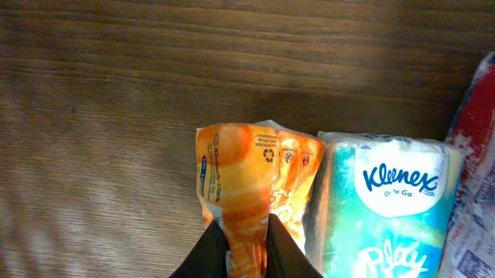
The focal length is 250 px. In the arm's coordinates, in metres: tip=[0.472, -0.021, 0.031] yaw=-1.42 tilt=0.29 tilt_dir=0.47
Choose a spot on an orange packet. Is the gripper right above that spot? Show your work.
Orange packet: at (251, 174)
Where the gripper would land: (245, 228)
Gap right in the picture ≈ 0.003 m
Gap up in the picture ≈ 0.026 m
Picture right, in the arm's axes = (cos(yaw), sin(yaw)) = (cos(-1.42), sin(-1.42)) = (0.150, -0.989)
Picture up, in the arm's axes = (-sin(yaw), cos(yaw)) = (0.989, 0.150)
Move = gap right · picture right + gap up · picture up = 0.003 · (0.150, -0.989) + 0.026 · (0.989, 0.150) = (0.026, 0.001) m
Goal = tip + move = (0.472, -0.021) + (0.026, 0.001) = (0.498, -0.020) m
Distance to move = √(0.026² + 0.001²) = 0.026 m
Lined up (within 0.02 m)? 0.026 ≥ 0.02, so no
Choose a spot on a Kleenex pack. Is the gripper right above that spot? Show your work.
Kleenex pack: at (390, 201)
Where the gripper would land: (245, 228)
Gap right in the picture ≈ 0.056 m
Gap up in the picture ≈ 0.010 m
Picture right, in the arm's axes = (cos(yaw), sin(yaw)) = (cos(-1.42), sin(-1.42)) = (0.150, -0.989)
Picture up, in the arm's axes = (-sin(yaw), cos(yaw)) = (0.989, 0.150)
Move = gap right · picture right + gap up · picture up = 0.056 · (0.150, -0.989) + 0.010 · (0.989, 0.150) = (0.018, -0.054) m
Goal = tip + move = (0.472, -0.021) + (0.018, -0.054) = (0.490, -0.075) m
Distance to move = √(0.018² + (-0.054)²) = 0.057 m
Lined up (within 0.02 m)? 0.057 ≥ 0.02, so no
